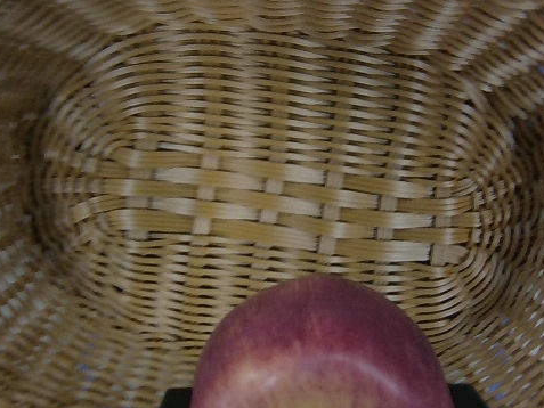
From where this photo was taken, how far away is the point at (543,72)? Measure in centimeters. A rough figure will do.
Approximately 25 cm
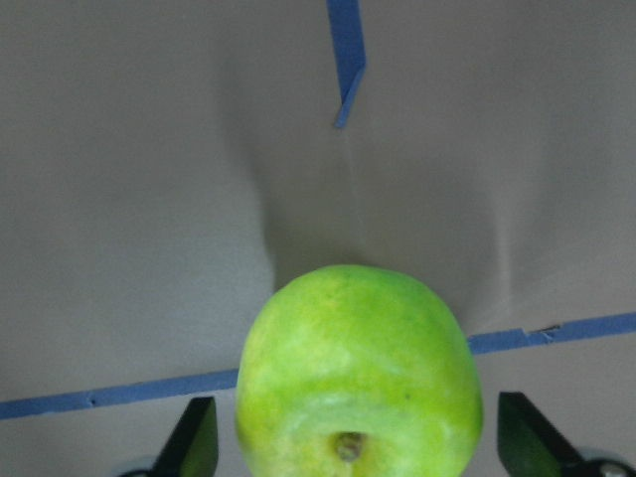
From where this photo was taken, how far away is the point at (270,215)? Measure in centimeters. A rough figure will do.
Approximately 17 cm
